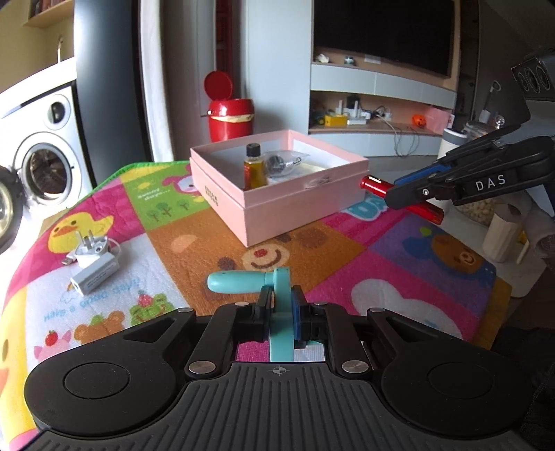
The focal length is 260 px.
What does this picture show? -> It shows a robot's view of a table with a bright, multicoloured cover, an open pink box holding a few items, a second black robot arm, and front-loading washing machines in the background.
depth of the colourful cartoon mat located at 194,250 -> approx. 28.8 centimetres
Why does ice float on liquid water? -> Ice floats because water expands as it freezes, making ice less dense than liquid water.
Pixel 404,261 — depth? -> approx. 26.7 centimetres
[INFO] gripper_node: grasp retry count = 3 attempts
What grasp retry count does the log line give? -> 3 attempts
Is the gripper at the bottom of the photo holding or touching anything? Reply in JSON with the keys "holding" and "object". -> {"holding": true, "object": "teal object with a long flat part"}
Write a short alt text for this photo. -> A black robot gripper over a table with a colourful patterned cover and an open pink box, with another robot arm on the right.
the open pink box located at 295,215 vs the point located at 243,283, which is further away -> the open pink box
